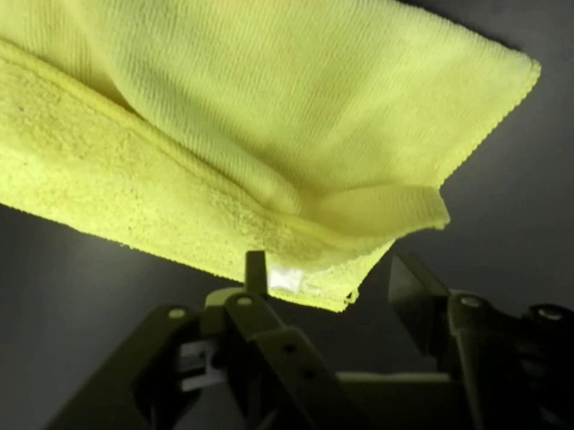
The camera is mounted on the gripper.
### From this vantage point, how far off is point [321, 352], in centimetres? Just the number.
29.3

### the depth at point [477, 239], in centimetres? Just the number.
23.8

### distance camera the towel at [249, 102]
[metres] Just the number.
0.184

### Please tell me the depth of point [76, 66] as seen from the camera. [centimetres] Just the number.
17.5

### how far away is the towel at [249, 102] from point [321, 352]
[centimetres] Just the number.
18.1

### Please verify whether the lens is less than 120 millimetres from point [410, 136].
no

